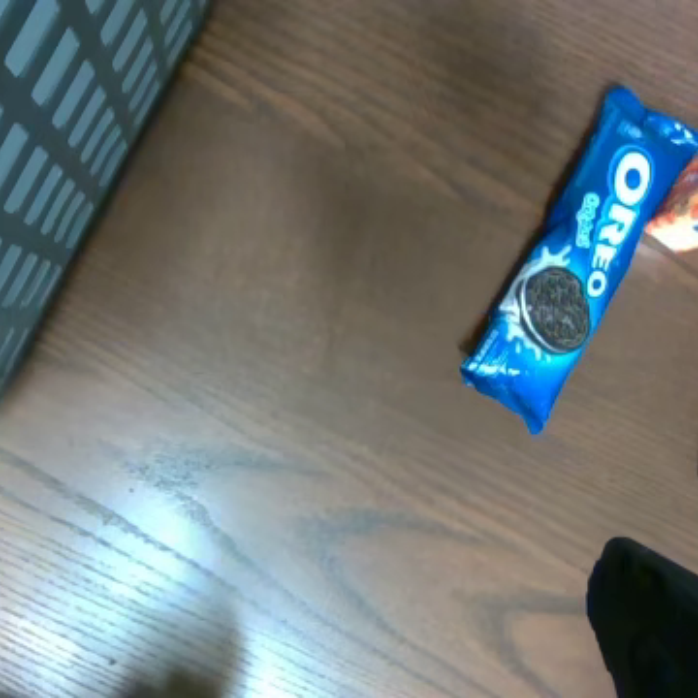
[request] how far left or right do the fingers have to go to be in line with the blue packet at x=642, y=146
[reply] right: 20 cm
[request] Range to the blue packet?
[reply] 35 cm
